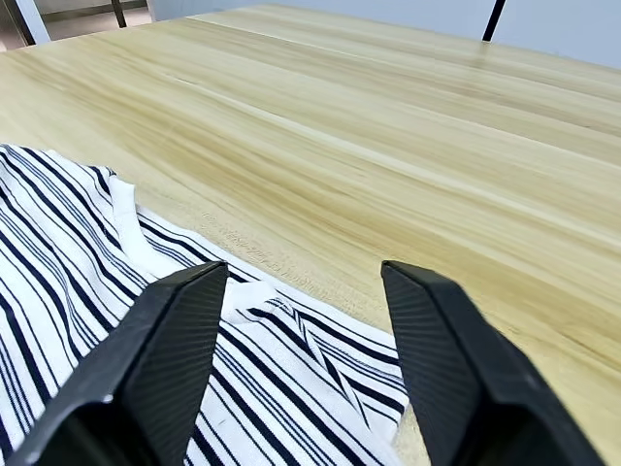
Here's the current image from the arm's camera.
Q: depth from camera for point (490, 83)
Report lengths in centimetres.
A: 43.8 cm
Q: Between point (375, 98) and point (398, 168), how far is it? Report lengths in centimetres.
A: 16.8 cm
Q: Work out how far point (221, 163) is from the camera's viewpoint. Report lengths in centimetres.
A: 26.8 cm
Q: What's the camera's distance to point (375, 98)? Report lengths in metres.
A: 0.386 m
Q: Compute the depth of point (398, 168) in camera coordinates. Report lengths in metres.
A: 0.271 m
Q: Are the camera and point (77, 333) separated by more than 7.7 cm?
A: Yes
